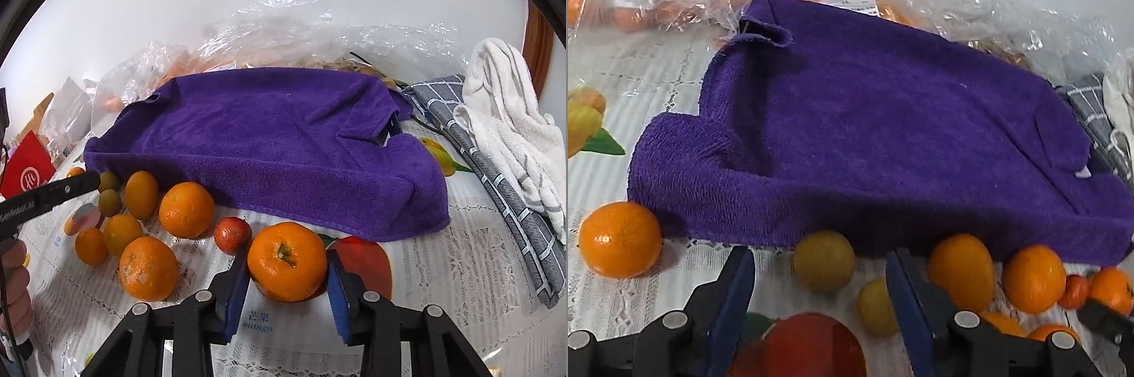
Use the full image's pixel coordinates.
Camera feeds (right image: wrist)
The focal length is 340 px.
I need the width of the yellow-green fruit at (824, 261). Roughly is fine. Say it as you would aloud.
Three centimetres.
Estimate how far the purple towel at (881, 128) lies from the yellow-green fruit at (824, 261) in the physical scene. Roughly is fine. Say it as you would aloud.
Twelve centimetres.
Say which is more distant from the camera: the yellow-green fruit at (824, 261) or the lone orange at (620, 239).
The yellow-green fruit.
